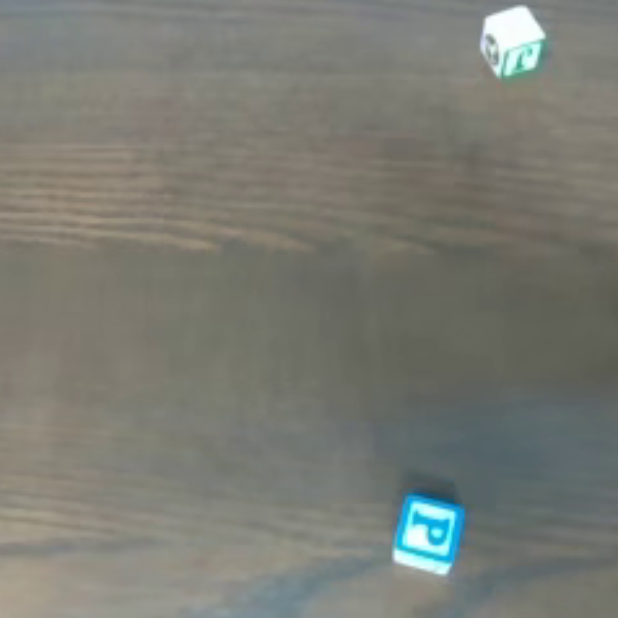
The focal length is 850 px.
[request] Across, is the cube at 512,35 bigger than 0.09 m?
[A] No [B] Yes
[reply] A
[request] Find the distance between the cube at 512,35 and the camera.
[A] 0.547 m [B] 1.410 m [C] 0.878 m
[reply] A
